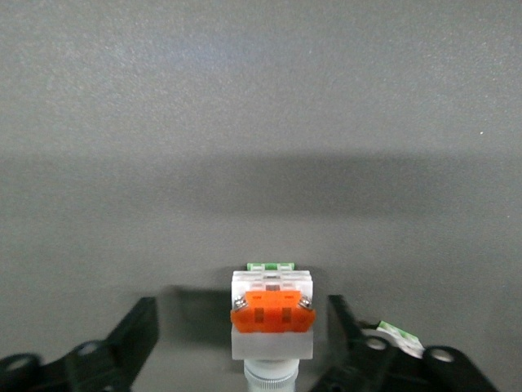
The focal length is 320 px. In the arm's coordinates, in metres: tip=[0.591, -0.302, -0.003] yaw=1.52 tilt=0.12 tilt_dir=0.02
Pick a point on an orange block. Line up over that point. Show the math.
Orange block: at (272, 314)
Going straight down, the gripper lands at: (243, 319)
Offset right in the picture ≈ 0.014 m
Offset up in the picture ≈ 0.018 m
Picture right, in the arm's axes = (cos(yaw), sin(yaw)) = (cos(1.52), sin(1.52)) = (0.051, 0.999)
Picture up, in the arm's axes = (-sin(yaw), cos(yaw)) = (-0.999, 0.051)
Move = offset right × picture right + offset up × picture up = 0.014 × (0.051, 0.999) + 0.018 × (-0.999, 0.051) = (-0.017, 0.015) m
Goal = tip + move = (0.591, -0.302) + (-0.017, 0.015) = (0.574, -0.287) m
Distance to move = √((-0.017)² + 0.015²) = 0.023 m
Lined up before moving (within 0.02 m)? 0.023 ≥ 0.02, so no
